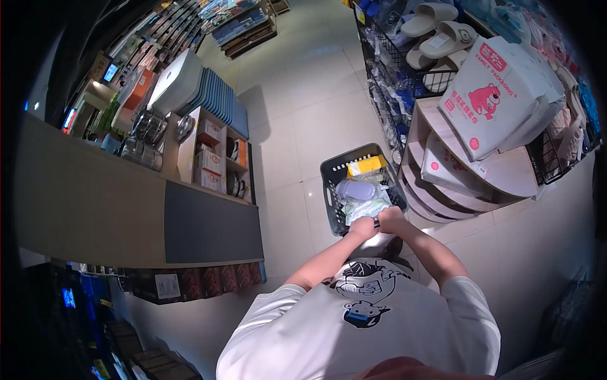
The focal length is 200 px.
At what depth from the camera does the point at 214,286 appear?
106.4 centimetres

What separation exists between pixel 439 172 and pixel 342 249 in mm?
463

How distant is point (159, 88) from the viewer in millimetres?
1203

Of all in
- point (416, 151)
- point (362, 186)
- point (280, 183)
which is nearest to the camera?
point (416, 151)

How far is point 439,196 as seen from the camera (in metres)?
0.921

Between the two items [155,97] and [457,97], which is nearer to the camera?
[457,97]

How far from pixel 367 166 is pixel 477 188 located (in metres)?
0.676

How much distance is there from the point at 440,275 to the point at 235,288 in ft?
4.413

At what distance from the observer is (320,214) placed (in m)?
1.607

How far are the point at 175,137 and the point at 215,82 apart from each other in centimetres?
75.1

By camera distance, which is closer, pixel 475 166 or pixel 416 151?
pixel 475 166

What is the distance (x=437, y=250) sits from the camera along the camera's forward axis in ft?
1.274

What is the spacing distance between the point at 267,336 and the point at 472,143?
23.70 inches

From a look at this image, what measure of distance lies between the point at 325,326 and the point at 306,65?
2550 mm

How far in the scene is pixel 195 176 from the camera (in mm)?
1251

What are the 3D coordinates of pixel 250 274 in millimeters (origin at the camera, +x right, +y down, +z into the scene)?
(-492, 663, 1452)

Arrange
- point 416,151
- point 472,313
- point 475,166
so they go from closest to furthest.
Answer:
1. point 472,313
2. point 475,166
3. point 416,151

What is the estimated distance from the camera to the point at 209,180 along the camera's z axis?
1.332m

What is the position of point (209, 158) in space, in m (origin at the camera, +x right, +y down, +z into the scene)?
(-0.803, -0.272, 1.371)

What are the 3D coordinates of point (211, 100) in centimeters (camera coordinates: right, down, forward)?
(-89.6, -83.5, 144.6)

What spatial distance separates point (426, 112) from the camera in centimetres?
48.4

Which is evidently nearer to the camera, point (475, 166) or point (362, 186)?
point (475, 166)

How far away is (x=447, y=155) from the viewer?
599 mm
